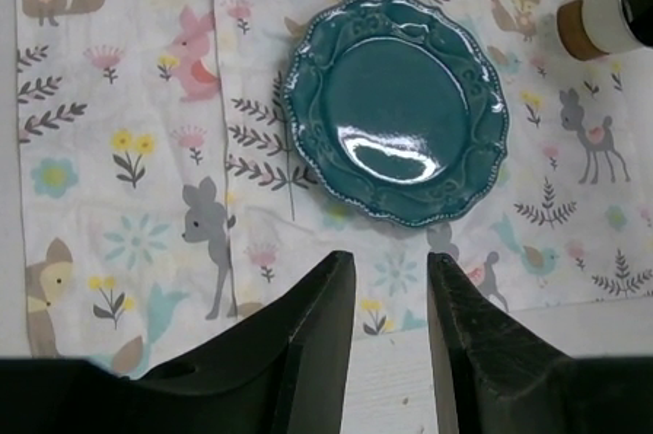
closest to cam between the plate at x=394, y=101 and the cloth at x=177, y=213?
It's the cloth.
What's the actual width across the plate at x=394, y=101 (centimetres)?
19.6 centimetres
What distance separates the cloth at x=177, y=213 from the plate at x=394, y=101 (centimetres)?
Best guess: 19.9 centimetres.
